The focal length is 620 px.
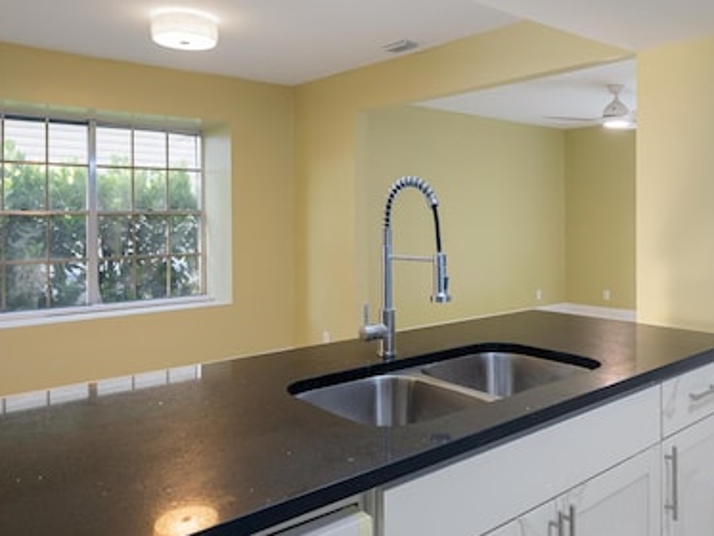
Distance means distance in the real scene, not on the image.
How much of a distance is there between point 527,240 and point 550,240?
0.47m

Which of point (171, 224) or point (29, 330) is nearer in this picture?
point (29, 330)

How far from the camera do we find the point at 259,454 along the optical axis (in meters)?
1.11

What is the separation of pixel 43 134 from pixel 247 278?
5.69ft

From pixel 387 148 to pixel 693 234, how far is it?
3.67 m

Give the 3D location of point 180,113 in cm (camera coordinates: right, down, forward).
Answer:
(-128, -114, 468)

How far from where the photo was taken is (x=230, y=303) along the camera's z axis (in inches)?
198

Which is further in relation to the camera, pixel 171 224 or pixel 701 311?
pixel 171 224

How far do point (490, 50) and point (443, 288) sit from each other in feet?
7.63

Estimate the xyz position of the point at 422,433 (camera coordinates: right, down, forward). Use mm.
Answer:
(124, 301, 1155)

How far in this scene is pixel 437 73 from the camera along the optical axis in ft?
12.8

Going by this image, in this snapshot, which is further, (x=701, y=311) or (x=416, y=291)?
(x=416, y=291)

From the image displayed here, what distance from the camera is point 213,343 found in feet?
16.3

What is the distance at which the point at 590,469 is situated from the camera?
141 centimetres

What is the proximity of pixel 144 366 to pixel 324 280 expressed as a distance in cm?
141

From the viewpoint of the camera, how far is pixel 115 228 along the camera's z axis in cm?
482

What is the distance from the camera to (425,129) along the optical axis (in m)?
6.38

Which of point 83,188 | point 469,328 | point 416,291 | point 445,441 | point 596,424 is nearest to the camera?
point 445,441

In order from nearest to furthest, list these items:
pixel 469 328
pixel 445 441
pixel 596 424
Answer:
pixel 445 441, pixel 596 424, pixel 469 328

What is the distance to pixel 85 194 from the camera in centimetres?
469

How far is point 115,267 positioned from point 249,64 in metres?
1.79

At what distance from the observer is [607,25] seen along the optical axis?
2.59 metres

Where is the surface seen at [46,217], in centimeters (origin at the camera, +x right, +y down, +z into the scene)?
(-210, -36, 454)
